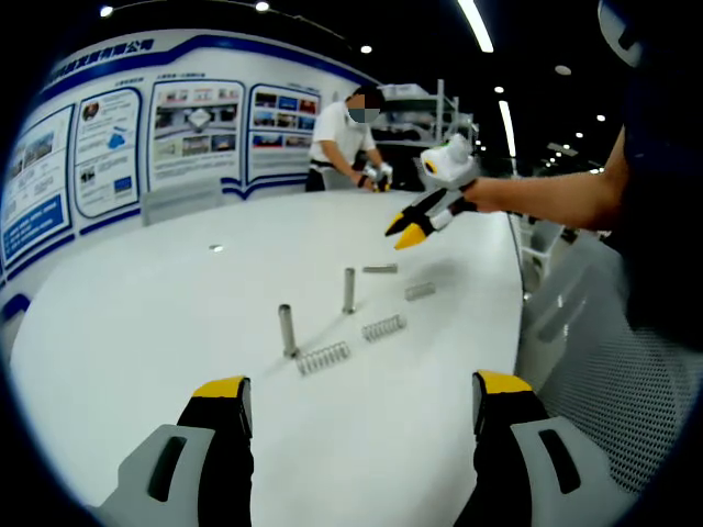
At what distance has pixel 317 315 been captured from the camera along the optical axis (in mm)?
282

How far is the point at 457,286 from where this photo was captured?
1.220 ft

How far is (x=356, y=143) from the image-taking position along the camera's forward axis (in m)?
1.46

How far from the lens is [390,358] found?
0.735 feet

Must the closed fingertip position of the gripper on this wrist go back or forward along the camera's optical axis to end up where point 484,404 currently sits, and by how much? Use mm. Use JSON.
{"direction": "back", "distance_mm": 44}

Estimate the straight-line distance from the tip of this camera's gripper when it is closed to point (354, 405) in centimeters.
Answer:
7.8

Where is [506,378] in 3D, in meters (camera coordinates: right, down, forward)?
(0.071, 0.051, 0.084)

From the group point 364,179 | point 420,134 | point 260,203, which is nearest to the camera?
point 260,203

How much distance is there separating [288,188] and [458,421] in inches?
107.97

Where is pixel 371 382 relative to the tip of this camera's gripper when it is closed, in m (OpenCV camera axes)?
(0.010, 0.045, 0.080)

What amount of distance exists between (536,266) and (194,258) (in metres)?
1.38

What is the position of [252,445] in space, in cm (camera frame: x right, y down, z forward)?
(-7.8, 13.1, 12.4)

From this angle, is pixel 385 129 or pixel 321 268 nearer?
pixel 321 268

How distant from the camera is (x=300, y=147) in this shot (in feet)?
7.93

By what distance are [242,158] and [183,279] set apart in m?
2.14

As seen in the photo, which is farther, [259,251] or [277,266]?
[259,251]

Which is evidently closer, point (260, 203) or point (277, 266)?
point (277, 266)

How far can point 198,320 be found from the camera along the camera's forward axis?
0.24 meters

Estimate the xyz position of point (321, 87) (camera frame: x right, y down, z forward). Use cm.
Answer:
(-44.3, -230.1, 224.0)

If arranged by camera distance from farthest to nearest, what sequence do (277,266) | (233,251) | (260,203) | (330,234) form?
(260,203), (330,234), (233,251), (277,266)

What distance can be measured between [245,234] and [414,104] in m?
2.39

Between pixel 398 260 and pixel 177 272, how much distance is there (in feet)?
1.44

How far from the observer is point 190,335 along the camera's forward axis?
0.22 metres

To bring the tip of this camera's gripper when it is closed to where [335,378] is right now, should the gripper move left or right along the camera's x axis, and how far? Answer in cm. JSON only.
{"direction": "left", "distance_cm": 2.3}

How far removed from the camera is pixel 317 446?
13.4 centimetres

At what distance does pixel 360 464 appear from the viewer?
12.2 cm

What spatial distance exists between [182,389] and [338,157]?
1.41m
